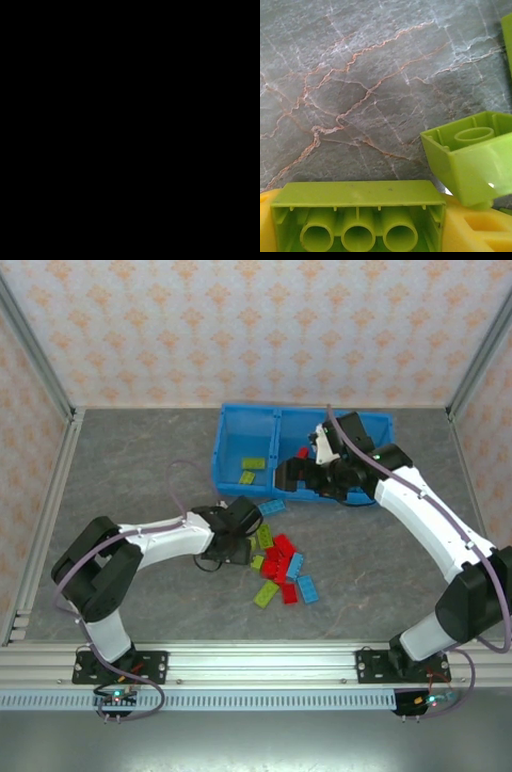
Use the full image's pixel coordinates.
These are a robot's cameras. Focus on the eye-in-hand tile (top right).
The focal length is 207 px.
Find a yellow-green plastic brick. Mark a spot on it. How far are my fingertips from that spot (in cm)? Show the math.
Where the fingertips would meet: pixel (358, 203), depth ≈ 9.4 cm
Yellow-green plastic brick: pixel (358, 197), depth ≈ 7.9 cm
Forward = object depth − fingertip depth = 7.9 − 9.4 = -1.5 cm
Right of the fingertips ≈ 0.0 cm
Down from the fingertips ≈ -0.8 cm
Straight-line distance = √(forward² + right² + down²) = √((-1.5)² + 0.0² + (-0.8)²) = 1.7 cm
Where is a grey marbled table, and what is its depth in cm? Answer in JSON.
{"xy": [321, 79], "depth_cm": 9.0}
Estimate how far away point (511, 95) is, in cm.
8.9
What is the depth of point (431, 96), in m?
0.090
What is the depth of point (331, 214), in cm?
8.3
